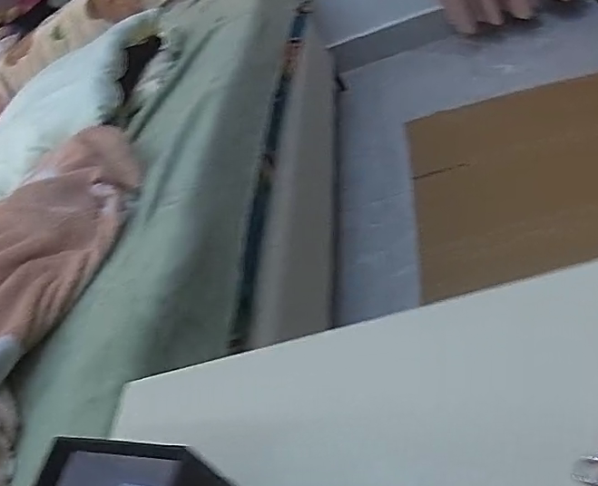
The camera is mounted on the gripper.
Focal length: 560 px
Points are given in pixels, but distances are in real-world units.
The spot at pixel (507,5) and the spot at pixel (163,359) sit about 143.7 cm from each other.
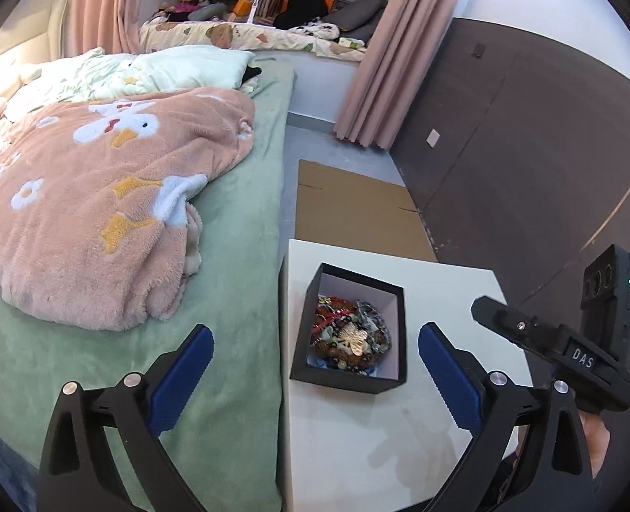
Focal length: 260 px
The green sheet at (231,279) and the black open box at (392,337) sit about 20.4 cm from each other.
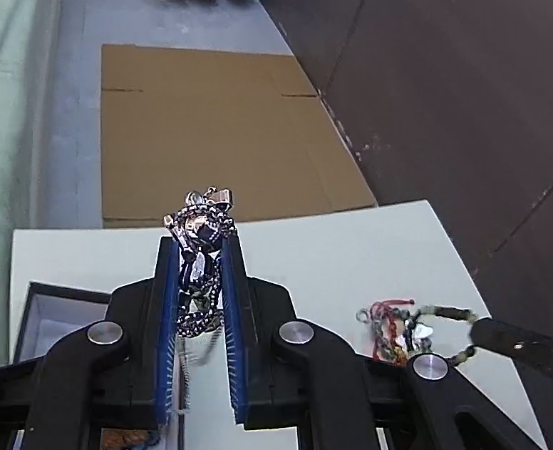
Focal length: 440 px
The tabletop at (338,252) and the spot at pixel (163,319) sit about 35.3 cm from each other.
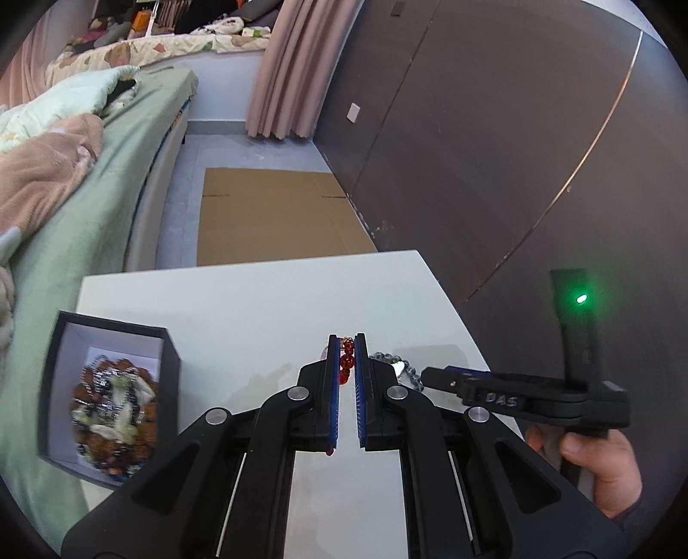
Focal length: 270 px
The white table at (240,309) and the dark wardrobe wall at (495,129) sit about 73.6 cm from each other.
